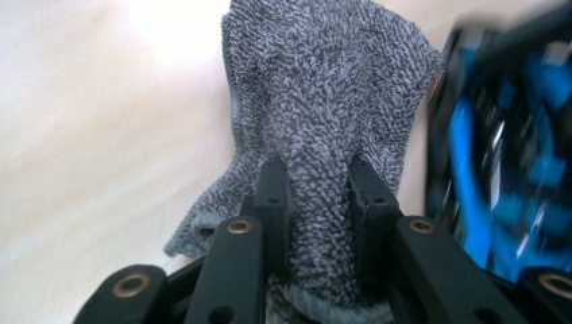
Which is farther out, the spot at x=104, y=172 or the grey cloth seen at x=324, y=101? The spot at x=104, y=172.
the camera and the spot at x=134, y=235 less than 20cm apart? Yes.
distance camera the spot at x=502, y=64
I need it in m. Roughly 0.132m.
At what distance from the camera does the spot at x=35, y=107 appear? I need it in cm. Roughly 15.0cm.
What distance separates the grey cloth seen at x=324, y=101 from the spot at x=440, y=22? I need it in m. Roughly 0.166m.
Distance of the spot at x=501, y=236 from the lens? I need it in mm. Roughly 113mm.
